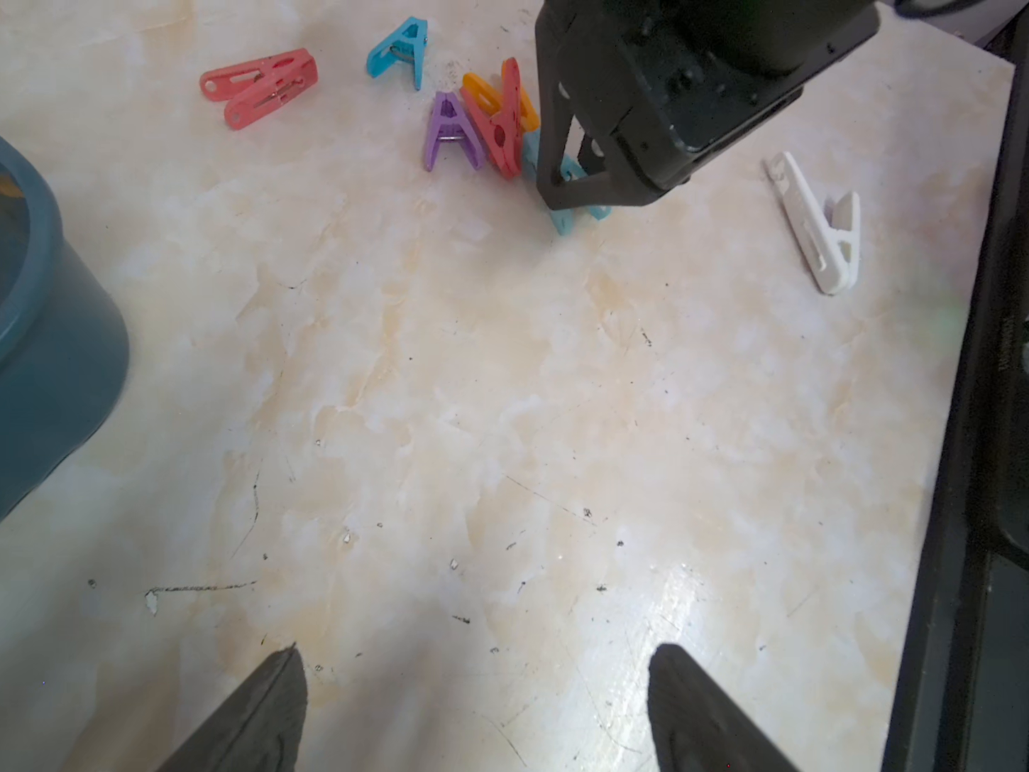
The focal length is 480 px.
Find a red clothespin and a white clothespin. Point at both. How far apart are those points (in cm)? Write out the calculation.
Red clothespin: pixel (259, 84), depth ≈ 23.5 cm
White clothespin: pixel (831, 241), depth ≈ 23.2 cm
Gap across the image ≈ 29.0 cm
Depth gap = 23.5 − 23.2 = 0.3 cm
Distance = √(gap across the image² + depth gap²) = √(29.0² + 0.3²) = 29.0 cm
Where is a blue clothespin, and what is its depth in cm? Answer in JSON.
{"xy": [405, 45], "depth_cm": 26.3}
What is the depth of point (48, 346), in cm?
13.4
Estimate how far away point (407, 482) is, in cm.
18.2
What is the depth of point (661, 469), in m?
0.20
